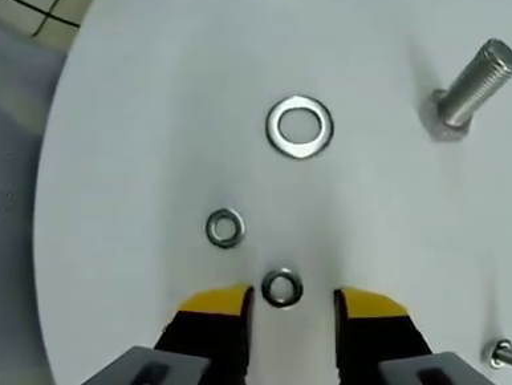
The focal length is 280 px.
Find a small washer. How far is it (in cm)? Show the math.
Pixel: (281, 288)
Endpoints: (261, 288), (303, 288)
Size in pixels = 303 - 261 = 42 px
True size ≈ 1.9 cm
Distance from the camera = focal length · true size / size in pixels = 280 · 1.9 / 42 = 12.7 cm
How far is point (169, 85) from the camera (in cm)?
15.9
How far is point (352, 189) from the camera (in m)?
0.138
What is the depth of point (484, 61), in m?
0.093
